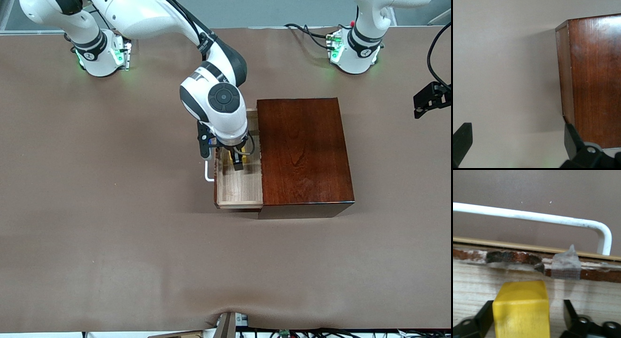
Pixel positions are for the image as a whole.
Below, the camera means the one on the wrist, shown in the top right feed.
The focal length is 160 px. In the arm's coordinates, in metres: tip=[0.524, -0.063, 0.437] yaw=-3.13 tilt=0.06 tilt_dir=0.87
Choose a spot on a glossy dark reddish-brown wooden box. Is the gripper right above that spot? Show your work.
Glossy dark reddish-brown wooden box: pixel (612, 78)
Spot straight below the gripper: (530, 72)
Gap right in the picture ≈ 0.208 m
Gap up in the picture ≈ 0.012 m (measured parallel to the ground, though from here the point appears below the landing spot)
Picture right, in the arm's axes = (cos(yaw), sin(yaw)) = (cos(-3.13), sin(-3.13)) = (-1.000, -0.012)
Picture up, in the arm's axes = (-sin(yaw), cos(yaw)) = (0.012, -1.000)
Move = gap right × picture right + gap up × picture up = 0.208 × (-1.000, -0.012) + 0.012 × (0.012, -1.000) = (-0.208, -0.014) m
Target = tip + move = (0.524, -0.063) + (-0.208, -0.014) = (0.316, -0.077) m
Distance to move = √((-0.208)² + (-0.014)²) = 0.208 m
Lined up (within 0.02 m)? 0.208 ≥ 0.02, so no
